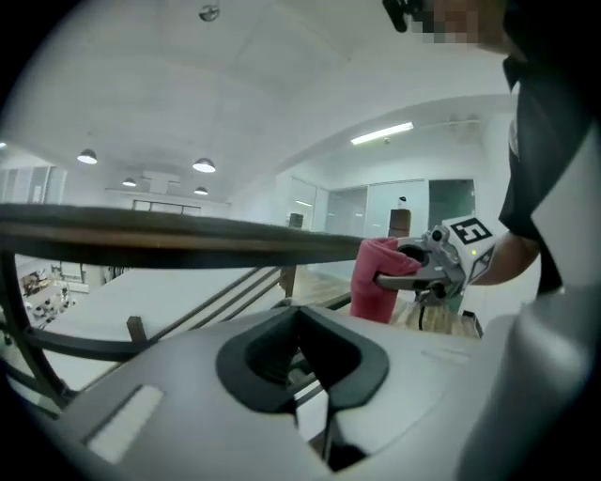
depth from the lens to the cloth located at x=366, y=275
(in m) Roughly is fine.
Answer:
approx. 0.17 metres
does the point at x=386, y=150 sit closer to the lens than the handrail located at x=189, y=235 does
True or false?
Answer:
false
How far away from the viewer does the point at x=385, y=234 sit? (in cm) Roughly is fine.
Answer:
approx. 253 centimetres
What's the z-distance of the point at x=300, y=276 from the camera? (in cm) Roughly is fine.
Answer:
approx. 300 centimetres
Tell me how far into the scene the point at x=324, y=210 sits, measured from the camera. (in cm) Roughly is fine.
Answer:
approx. 367 centimetres
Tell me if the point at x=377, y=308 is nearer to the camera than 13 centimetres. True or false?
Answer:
false
